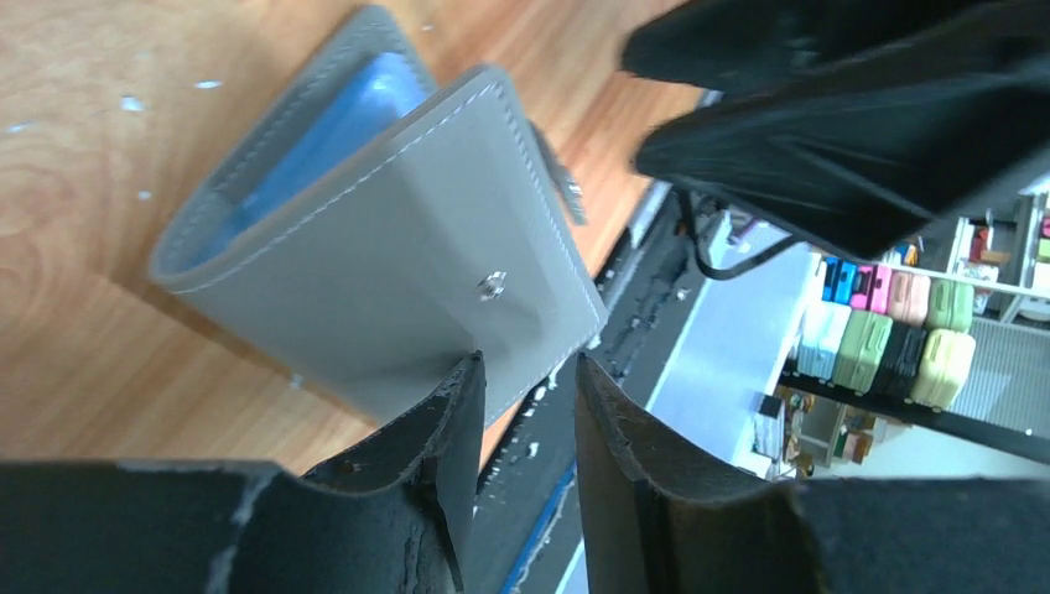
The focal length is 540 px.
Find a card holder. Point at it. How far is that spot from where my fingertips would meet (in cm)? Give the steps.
Where the fingertips would meet: at (529, 365), depth: about 14.9 cm
Card holder: at (388, 262), depth: about 11.2 cm
Forward = object depth - fingertip depth = 11.2 - 14.9 = -3.7 cm
Right of the fingertips: about -2.9 cm
Down from the fingertips: about -2.6 cm
Distance = sqrt(forward^2 + right^2 + down^2) = sqrt((-3.7)^2 + (-2.9)^2 + (-2.6)^2) = 5.4 cm
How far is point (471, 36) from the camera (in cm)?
15.6
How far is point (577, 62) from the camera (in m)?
0.202
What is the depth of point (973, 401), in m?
3.560
